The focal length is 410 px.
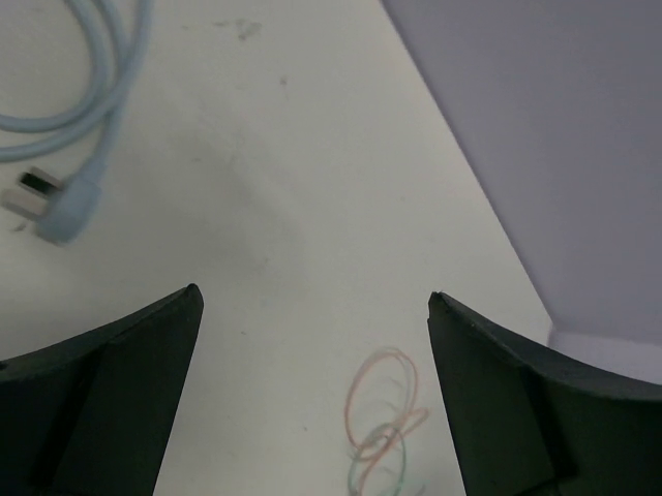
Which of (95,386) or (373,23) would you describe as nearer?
(95,386)

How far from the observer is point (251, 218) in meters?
0.327

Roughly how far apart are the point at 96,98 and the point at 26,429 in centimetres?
23.5

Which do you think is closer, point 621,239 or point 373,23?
point 373,23

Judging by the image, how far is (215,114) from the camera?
301 mm

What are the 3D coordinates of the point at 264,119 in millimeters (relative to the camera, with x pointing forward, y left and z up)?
(332, 54, 108)

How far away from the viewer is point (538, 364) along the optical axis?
0.082 meters

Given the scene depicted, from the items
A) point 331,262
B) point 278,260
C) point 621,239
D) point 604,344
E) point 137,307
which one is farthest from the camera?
point 604,344

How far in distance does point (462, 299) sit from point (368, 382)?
8.80 inches

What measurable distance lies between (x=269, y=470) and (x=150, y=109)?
303 millimetres

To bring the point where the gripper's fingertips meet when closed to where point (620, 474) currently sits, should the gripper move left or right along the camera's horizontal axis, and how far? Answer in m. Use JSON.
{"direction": "right", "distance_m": 0.046}

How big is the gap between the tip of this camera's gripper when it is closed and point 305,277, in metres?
0.222

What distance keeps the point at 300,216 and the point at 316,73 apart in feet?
0.436

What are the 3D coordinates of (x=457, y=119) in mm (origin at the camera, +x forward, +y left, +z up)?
(531, -169, 173)

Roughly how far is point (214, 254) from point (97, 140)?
10.8 centimetres

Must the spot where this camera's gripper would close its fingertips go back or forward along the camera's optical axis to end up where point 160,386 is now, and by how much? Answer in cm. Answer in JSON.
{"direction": "back", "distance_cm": 3.4}

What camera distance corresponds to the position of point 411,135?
0.482 metres

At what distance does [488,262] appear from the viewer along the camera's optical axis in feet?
2.117

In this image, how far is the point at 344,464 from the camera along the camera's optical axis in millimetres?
415

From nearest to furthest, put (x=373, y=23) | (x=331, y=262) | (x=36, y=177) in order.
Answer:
(x=36, y=177)
(x=331, y=262)
(x=373, y=23)

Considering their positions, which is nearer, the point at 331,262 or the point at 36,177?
the point at 36,177

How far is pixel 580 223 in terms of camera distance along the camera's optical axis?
0.601 metres

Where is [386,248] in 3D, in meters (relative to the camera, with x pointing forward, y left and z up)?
(0.455, -0.064, 0.002)

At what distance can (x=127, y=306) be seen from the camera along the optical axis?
0.857ft

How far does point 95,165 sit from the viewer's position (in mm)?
245

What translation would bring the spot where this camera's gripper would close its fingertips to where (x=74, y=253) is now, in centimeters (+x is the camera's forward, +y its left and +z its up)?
(9.0, 14.6, 1.6)

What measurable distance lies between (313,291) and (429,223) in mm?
211
